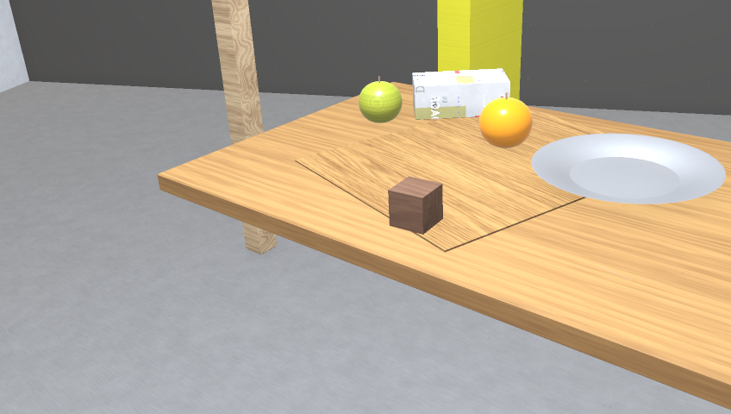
What's the distance from my viewpoint to the block at (415, 204)? Answer in cm. 84.3 cm
Say how far the point at (112, 327) is from the box at (457, 92). Answer in cm. 138.3 cm
Please estimate how far the plate at (628, 168) lies from the block at (415, 204). Answer in cm. 33.1 cm
does the camera sit more than 200 cm from the plate at (628, 168) no
The point at (404, 193) from the point at (27, 279), distance? Answer in cm. 194.8 cm
Tell me how far into the scene the box at (457, 92) sits, measured from the camera. Answer in cm. 120.2 cm
Guess how far the point at (124, 241) is from the lens. Answer in cm. 261.5 cm
i need the depth for the point at (681, 185)
Answer in cm. 92.5 cm
